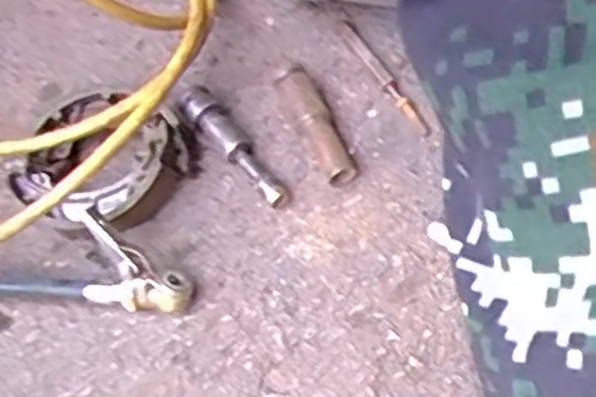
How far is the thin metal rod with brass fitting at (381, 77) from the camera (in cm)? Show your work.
Endpoints: (342, 23), (428, 134)
Physical size ≈ 8.5 cm
Size in pixels = √((428 − 342)² + (134 − 23)²) = 140 px
Focal length ≈ 840 px
Distance = focal length × physical size / size in pixels = 840 × 8.5 / 140 = 51.0 cm
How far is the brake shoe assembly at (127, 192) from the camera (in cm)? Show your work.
Endpoints: (10, 169), (193, 169)
Physical size ≈ 10.6 cm
Size in pixels = 193 − 10 = 183 px
Distance = focal length × physical size / size in pixels = 840 × 10.6 / 183 = 48.7 cm
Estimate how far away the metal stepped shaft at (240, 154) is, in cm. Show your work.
Endpoints: (185, 92), (288, 199)
Physical size ≈ 8.6 cm
Size in pixels = √((288 − 185)² + (199 − 92)²) = 149 px
Distance = focal length × physical size / size in pixels = 840 × 8.6 / 149 = 48.5 cm
